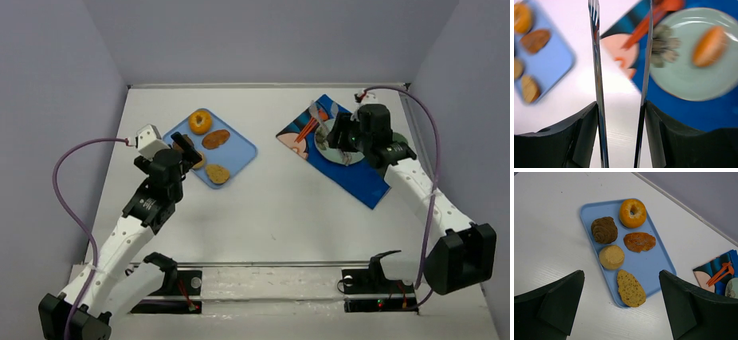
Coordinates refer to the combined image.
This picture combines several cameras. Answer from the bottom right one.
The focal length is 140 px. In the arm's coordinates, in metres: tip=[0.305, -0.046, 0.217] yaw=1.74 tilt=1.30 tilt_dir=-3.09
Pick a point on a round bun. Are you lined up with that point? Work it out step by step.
Round bun: pixel (611, 257)
Where the gripper would land if lowered vertically: (590, 295)
Gap right in the image ≈ 0.034 m
Gap up in the image ≈ 0.086 m
Image right, in the arm's axes = (cos(yaw), sin(yaw)) = (cos(1.74), sin(1.74)) = (-0.168, 0.986)
Image up, in the arm's axes = (-sin(yaw), cos(yaw)) = (-0.986, -0.168)
Move = gap right × image right + gap up × image up = 0.034 × (-0.168, 0.986) + 0.086 × (-0.986, -0.168) = (-0.091, 0.019) m
Goal = tip + move = (0.305, -0.046) + (-0.091, 0.019) = (0.214, -0.027) m
Distance to move = √((-0.091)² + 0.019²) = 0.093 m
Lined up (within 0.02 m)? 0.093 ≥ 0.02, so no
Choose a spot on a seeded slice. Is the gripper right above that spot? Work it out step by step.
Seeded slice: pixel (631, 288)
Where the gripper would land if lowered vertically: (590, 295)
Gap right in the image ≈ 0.094 m
Gap up in the image ≈ 0.017 m
Image right, in the arm's axes = (cos(yaw), sin(yaw)) = (cos(1.74), sin(1.74)) = (-0.168, 0.986)
Image up, in the arm's axes = (-sin(yaw), cos(yaw)) = (-0.986, -0.168)
Move = gap right × image right + gap up × image up = 0.094 × (-0.168, 0.986) + 0.017 × (-0.986, -0.168) = (-0.033, 0.090) m
Goal = tip + move = (0.305, -0.046) + (-0.033, 0.090) = (0.272, 0.044) m
Distance to move = √((-0.033)² + 0.090²) = 0.096 m
Lined up (within 0.02 m)? 0.096 ≥ 0.02, so no
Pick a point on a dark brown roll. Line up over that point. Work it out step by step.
Dark brown roll: pixel (604, 229)
Where the gripper would land if lowered vertically: (590, 295)
Gap right in the image ≈ 0.007 m
Gap up in the image ≈ 0.140 m
Image right, in the arm's axes = (cos(yaw), sin(yaw)) = (cos(1.74), sin(1.74)) = (-0.168, 0.986)
Image up, in the arm's axes = (-sin(yaw), cos(yaw)) = (-0.986, -0.168)
Move = gap right × image right + gap up × image up = 0.007 × (-0.168, 0.986) + 0.140 × (-0.986, -0.168) = (-0.139, -0.017) m
Goal = tip + move = (0.305, -0.046) + (-0.139, -0.017) = (0.166, -0.063) m
Distance to move = √((-0.139)² + (-0.017)²) = 0.140 m
Already lined up (within 0.02 m)? 0.140 ≥ 0.02, so no
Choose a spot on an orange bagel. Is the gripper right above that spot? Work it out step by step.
Orange bagel: pixel (633, 213)
Where the gripper would land if lowered vertically: (590, 295)
Gap right in the image ≈ 0.102 m
Gap up in the image ≈ 0.250 m
Image right, in the arm's axes = (cos(yaw), sin(yaw)) = (cos(1.74), sin(1.74)) = (-0.168, 0.986)
Image up, in the arm's axes = (-sin(yaw), cos(yaw)) = (-0.986, -0.168)
Move = gap right × image right + gap up × image up = 0.102 × (-0.168, 0.986) + 0.250 × (-0.986, -0.168) = (-0.264, 0.059) m
Goal = tip + move = (0.305, -0.046) + (-0.264, 0.059) = (0.041, 0.013) m
Distance to move = √((-0.264)² + 0.059²) = 0.271 m
Lined up (within 0.02 m)? 0.271 ≥ 0.02, so no
